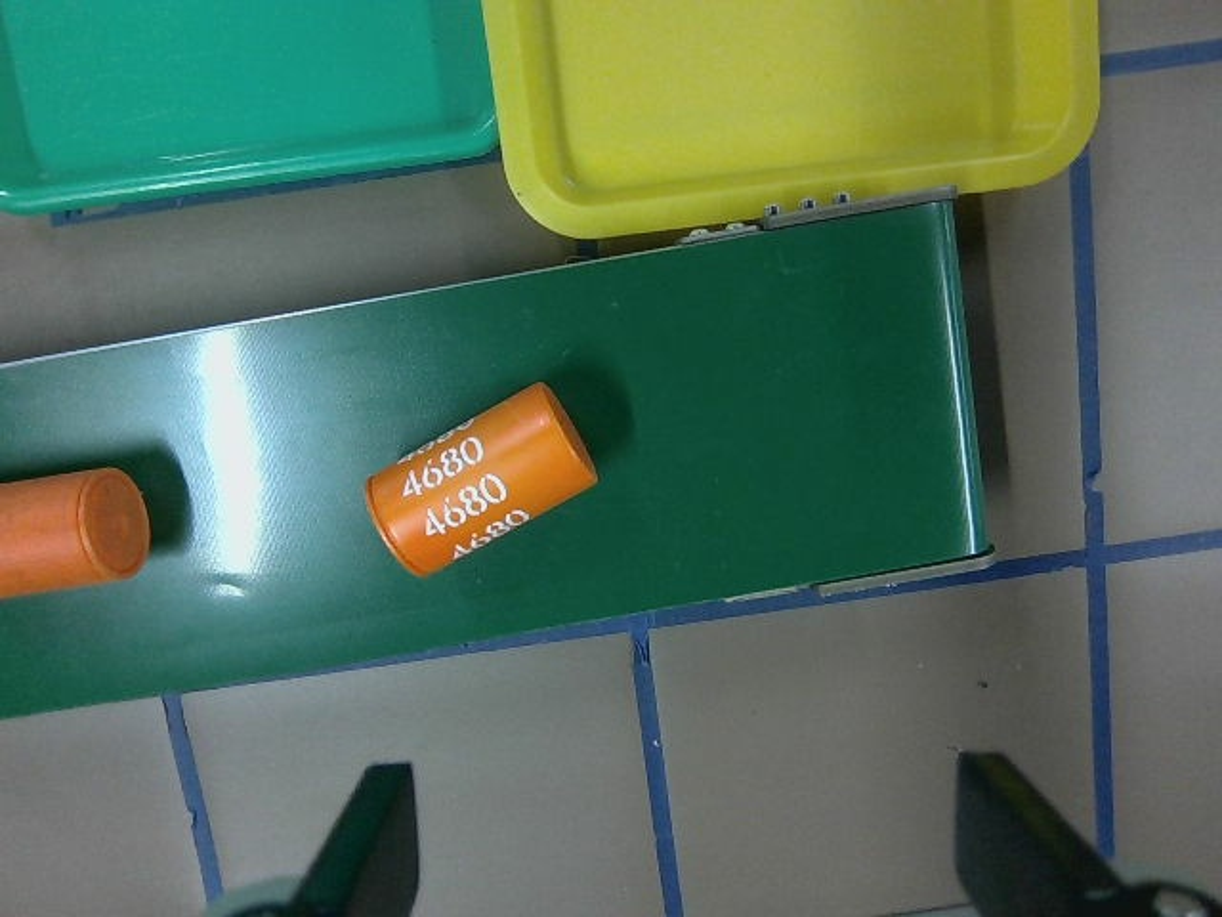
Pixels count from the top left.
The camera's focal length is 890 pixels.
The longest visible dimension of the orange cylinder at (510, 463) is 0.087 m.
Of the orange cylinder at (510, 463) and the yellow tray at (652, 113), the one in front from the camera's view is the orange cylinder.
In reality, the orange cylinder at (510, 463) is 0.048 m wide.
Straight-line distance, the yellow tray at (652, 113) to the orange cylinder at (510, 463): 0.188 m.
